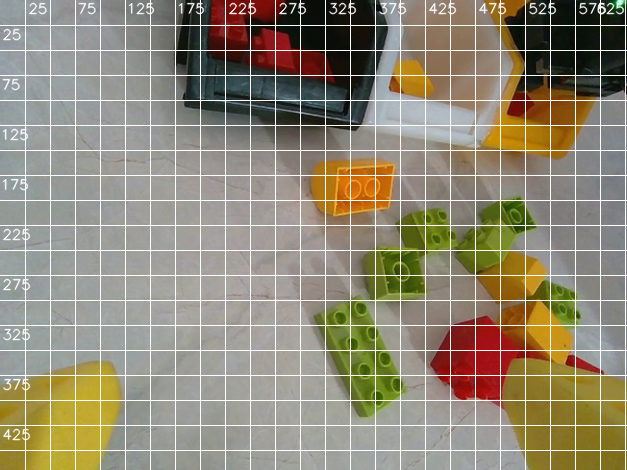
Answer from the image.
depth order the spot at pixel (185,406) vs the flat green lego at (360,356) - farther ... flat green lego at (360,356)
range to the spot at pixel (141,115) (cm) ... 23
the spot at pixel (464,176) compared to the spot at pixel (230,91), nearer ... spot at pixel (230,91)
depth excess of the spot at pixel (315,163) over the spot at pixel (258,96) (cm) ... 4
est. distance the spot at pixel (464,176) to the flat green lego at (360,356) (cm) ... 21
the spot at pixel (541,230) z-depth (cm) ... 36
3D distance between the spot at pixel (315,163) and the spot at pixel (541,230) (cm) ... 24
